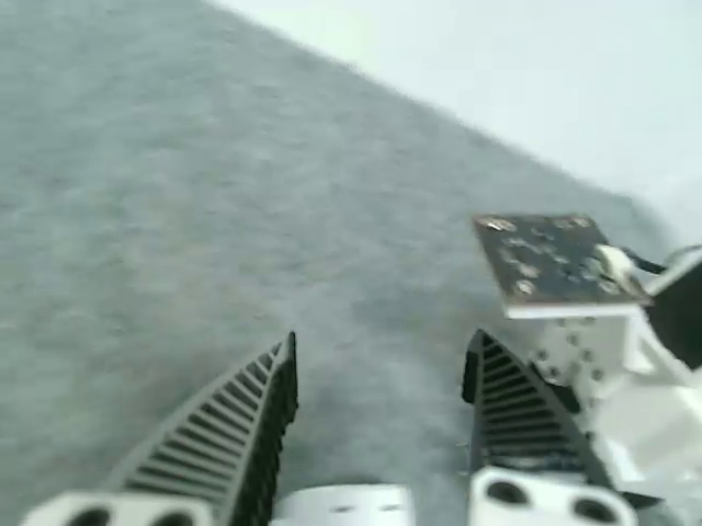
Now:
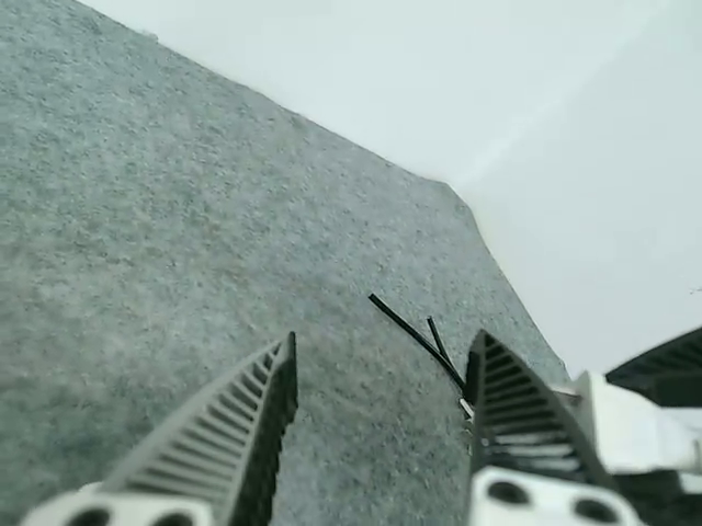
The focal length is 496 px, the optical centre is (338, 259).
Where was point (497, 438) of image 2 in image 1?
on the gripper
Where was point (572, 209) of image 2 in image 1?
out of view
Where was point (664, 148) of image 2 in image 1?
out of view
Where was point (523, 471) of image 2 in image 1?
on the gripper
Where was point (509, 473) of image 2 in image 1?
on the gripper
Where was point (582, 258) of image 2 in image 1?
out of view
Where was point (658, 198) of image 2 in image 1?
out of view
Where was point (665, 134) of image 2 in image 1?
out of view
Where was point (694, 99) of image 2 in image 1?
out of view
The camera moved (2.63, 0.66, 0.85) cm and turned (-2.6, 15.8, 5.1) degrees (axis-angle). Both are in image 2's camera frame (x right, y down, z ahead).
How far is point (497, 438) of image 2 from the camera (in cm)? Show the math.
Same point in image 1: it moves with the camera, so can't triangulate
Depth ≈ 9.0 cm
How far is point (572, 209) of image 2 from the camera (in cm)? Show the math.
Same point in image 1: out of view, so can't triangulate
Depth ≈ 59.4 cm
